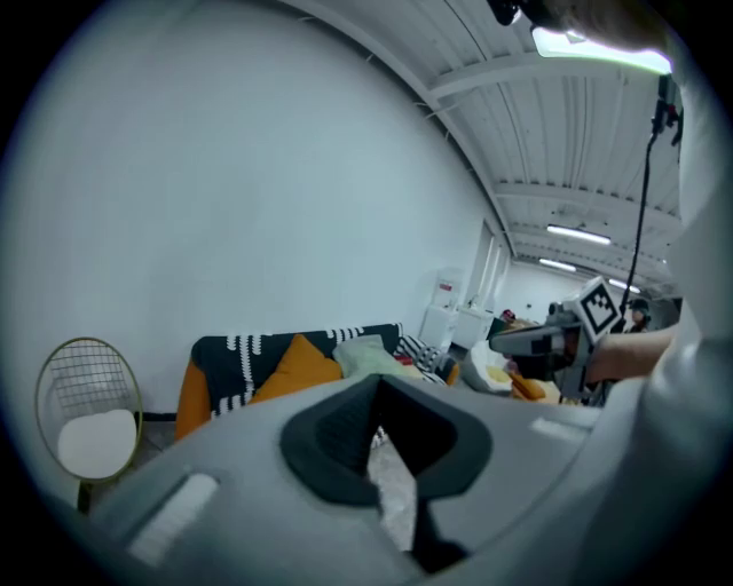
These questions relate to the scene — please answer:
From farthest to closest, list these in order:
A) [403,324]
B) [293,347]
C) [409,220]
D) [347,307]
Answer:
[403,324] → [409,220] → [347,307] → [293,347]

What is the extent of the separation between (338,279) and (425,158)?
4.718 feet

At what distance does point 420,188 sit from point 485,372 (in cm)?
224.8

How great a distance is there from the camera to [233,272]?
779 mm

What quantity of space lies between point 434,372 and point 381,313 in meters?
0.709

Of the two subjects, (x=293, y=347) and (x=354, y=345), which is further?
(x=354, y=345)

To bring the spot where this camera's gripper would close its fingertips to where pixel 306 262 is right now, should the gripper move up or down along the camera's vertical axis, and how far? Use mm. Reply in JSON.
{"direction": "up", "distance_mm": 240}

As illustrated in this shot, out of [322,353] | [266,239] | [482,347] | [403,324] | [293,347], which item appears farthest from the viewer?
[482,347]

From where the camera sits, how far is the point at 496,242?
12.344 feet

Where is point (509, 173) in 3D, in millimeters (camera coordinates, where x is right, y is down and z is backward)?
(1982, -1711, -1786)

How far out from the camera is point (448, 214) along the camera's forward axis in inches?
72.52

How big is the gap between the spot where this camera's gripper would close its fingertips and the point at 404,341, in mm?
1668

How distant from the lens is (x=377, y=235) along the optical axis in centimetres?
130.8

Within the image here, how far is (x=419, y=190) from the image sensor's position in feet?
4.782

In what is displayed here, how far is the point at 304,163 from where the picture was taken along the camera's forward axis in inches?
32.97

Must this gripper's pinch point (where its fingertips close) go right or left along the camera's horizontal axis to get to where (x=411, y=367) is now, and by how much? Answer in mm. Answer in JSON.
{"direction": "right", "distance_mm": 347}

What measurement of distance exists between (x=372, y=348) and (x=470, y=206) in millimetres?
2361

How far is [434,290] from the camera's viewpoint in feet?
6.737

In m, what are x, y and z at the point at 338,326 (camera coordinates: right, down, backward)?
(-0.247, 0.265, -1.310)

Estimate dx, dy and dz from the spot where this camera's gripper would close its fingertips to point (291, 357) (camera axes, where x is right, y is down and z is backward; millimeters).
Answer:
(-447, 310, -772)

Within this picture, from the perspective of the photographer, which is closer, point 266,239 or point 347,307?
point 266,239

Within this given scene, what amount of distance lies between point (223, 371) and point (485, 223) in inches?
168.71

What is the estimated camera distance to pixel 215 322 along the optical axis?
0.761 m

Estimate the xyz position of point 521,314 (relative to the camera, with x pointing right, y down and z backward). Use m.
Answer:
(5.401, 0.775, -5.021)

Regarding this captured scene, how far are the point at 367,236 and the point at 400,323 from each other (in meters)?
0.961

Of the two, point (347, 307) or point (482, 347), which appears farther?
point (482, 347)

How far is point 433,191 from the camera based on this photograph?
1.582m
